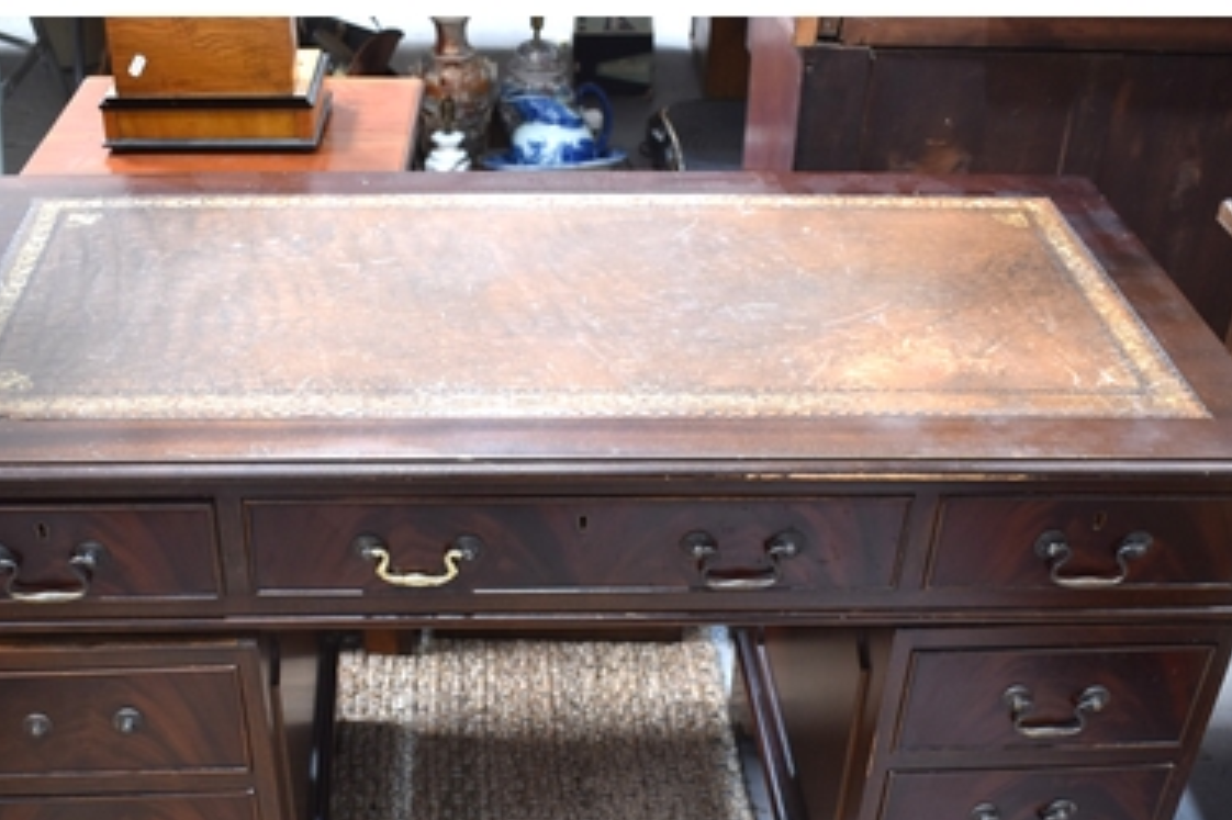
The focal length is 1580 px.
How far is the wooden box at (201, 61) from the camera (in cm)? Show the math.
Edge pixels: (108, 53), (297, 53)
Physical size ≈ 24.9 cm
Size in pixels = 297 - 108 = 189 px
Distance from the camera = focal length * physical size / size in pixels = 1580 * 24.9 / 189 = 208.2 cm
